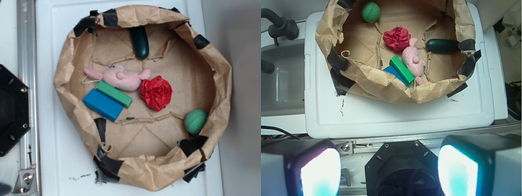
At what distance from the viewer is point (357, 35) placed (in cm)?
29.2

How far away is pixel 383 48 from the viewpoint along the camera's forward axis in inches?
11.39

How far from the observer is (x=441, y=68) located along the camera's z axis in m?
0.276

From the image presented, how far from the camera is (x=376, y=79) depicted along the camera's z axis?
0.190 m

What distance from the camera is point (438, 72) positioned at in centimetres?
27.6

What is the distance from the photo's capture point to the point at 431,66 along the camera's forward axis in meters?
0.277

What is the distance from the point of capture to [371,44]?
0.291 m

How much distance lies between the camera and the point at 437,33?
280 mm

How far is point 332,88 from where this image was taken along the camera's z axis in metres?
0.312
